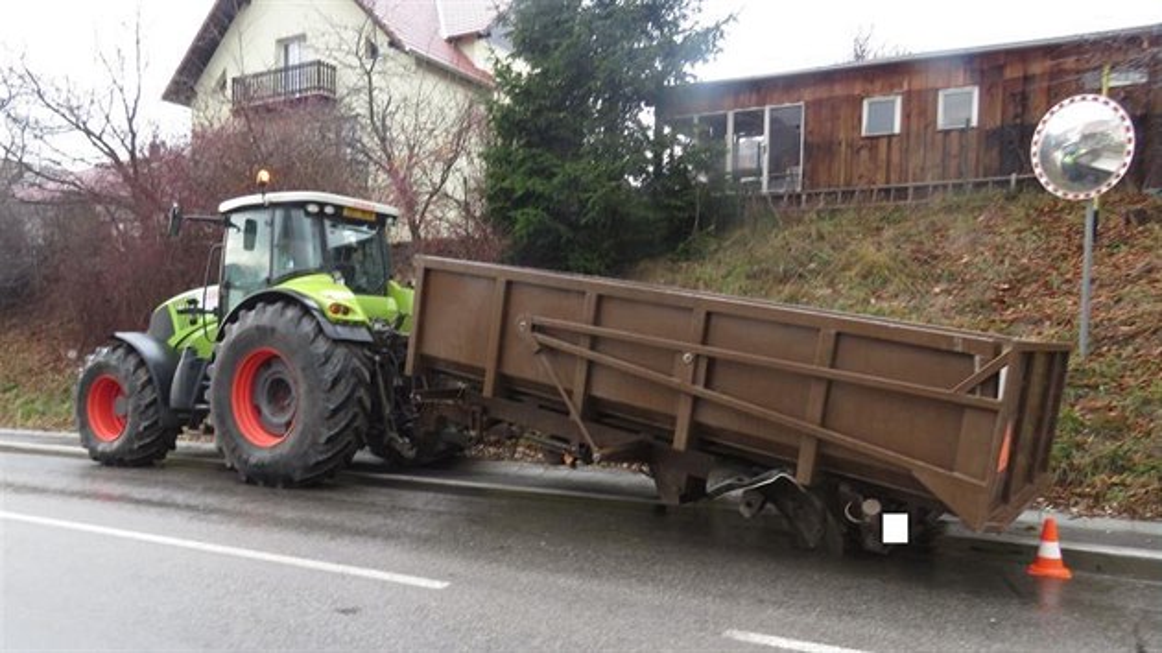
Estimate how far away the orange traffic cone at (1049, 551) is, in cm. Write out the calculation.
Endpoints: (1047, 516), (1064, 580)
Physical size: about 38.3 cm
Size in pixels = sqrt((1064 - 1047)^2 + (580 - 516)^2) = 66 px
Focal length: about 890 px
Distance from the camera = focal length * physical size / size in pixels = 890 * 38.3 / 66 = 516.5 cm
